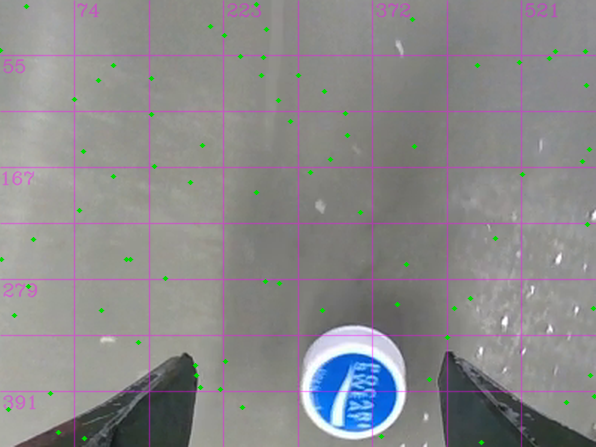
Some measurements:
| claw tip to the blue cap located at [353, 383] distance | 1.9 cm |
